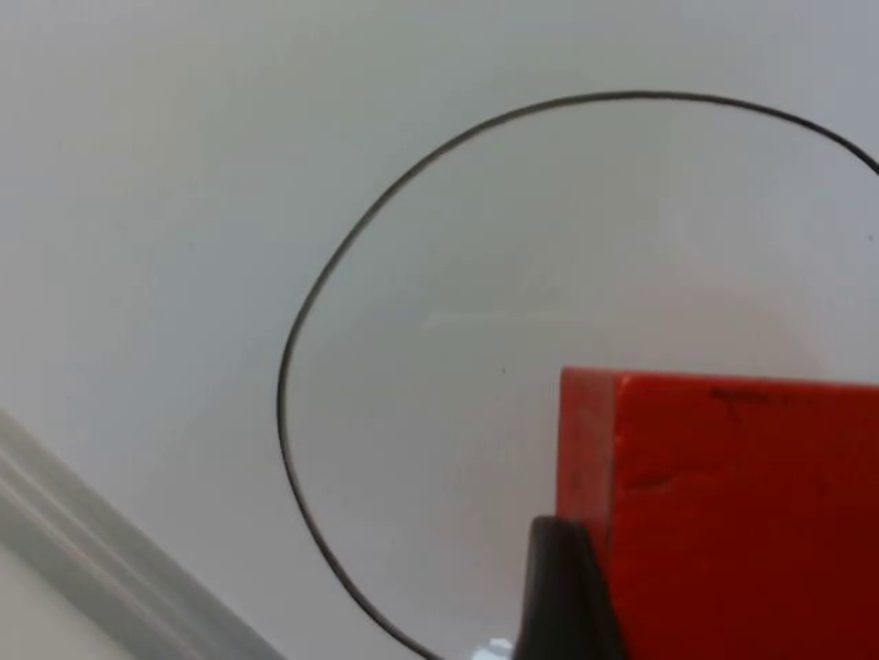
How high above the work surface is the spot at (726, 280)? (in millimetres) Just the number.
0
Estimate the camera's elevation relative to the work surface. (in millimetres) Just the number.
151
